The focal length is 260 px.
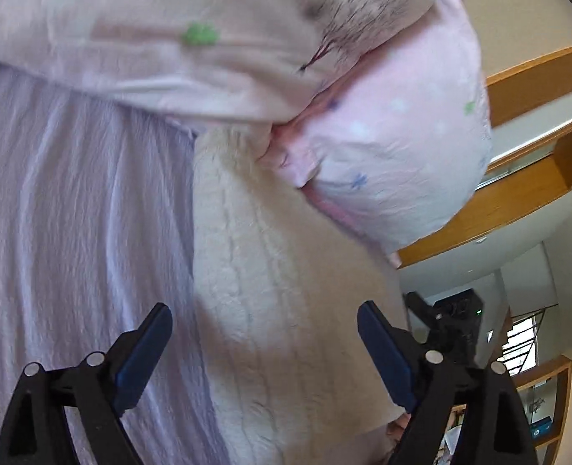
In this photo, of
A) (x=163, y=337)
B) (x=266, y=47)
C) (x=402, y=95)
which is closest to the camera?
(x=163, y=337)

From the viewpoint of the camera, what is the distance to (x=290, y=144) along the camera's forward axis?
9.63 inches

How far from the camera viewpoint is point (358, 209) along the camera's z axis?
1.138 ft

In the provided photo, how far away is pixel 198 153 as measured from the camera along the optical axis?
0.589ft

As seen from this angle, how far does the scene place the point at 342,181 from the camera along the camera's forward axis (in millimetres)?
287

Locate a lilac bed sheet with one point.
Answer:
[38, 237]

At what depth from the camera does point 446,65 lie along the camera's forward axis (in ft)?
0.693

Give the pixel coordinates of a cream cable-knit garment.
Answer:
(267,299)

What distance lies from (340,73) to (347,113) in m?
0.050

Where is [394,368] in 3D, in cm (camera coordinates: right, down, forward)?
(3.9, 4.7, 7.5)

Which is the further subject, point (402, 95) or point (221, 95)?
point (402, 95)

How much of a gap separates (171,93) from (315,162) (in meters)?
0.163

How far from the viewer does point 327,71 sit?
0.190m

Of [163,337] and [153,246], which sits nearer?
[163,337]

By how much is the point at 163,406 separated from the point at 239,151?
7.04 inches

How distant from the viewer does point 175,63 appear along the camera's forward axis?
0.120 metres

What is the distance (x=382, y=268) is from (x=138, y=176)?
48.0 centimetres

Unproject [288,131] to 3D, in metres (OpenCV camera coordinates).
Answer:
(0.004, -0.103, 0.249)

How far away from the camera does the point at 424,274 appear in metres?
1.900
